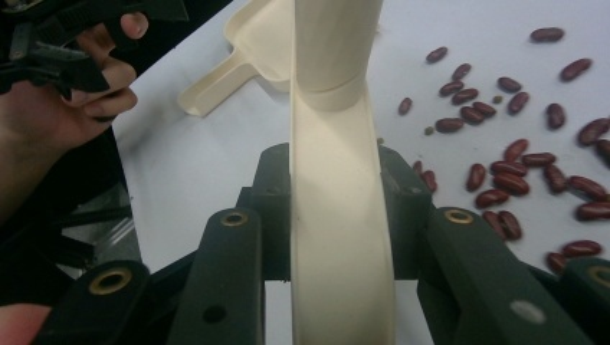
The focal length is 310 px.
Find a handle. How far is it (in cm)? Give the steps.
Position in the image: (206, 94)
Edge pixels: (185, 110), (247, 60)
Size in pixels = √((247 − 185)² + (110 − 60)²) = 80 px
Actual size ≈ 8.2 cm
Distance from the camera = focal length × actual size ÷ size in pixels = 310 × 8.2 ÷ 80 = 31.8 cm
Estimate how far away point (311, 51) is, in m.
0.082
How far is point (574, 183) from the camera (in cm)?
15.0
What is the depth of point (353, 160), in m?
0.089
